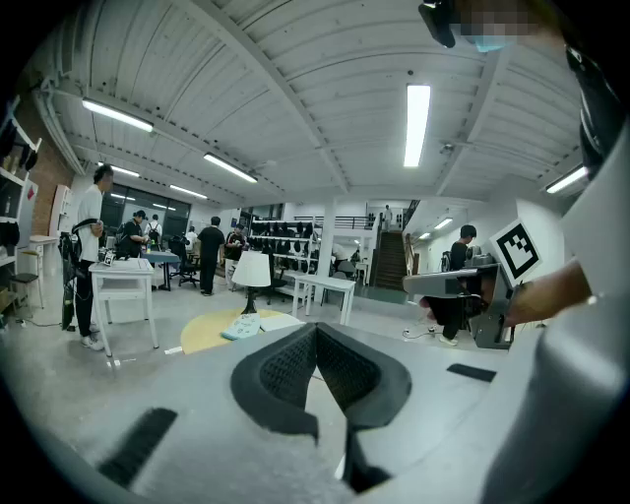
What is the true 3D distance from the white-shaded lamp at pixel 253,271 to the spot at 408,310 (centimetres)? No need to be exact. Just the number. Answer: 351
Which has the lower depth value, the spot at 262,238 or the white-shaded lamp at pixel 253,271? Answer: white-shaded lamp at pixel 253,271
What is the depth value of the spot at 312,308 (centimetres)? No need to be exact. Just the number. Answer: 307
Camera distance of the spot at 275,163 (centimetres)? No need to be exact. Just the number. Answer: 245
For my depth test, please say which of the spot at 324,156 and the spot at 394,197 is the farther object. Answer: spot at 394,197
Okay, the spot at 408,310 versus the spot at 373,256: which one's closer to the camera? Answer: spot at 408,310
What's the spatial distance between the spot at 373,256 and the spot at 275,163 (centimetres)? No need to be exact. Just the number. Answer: 391
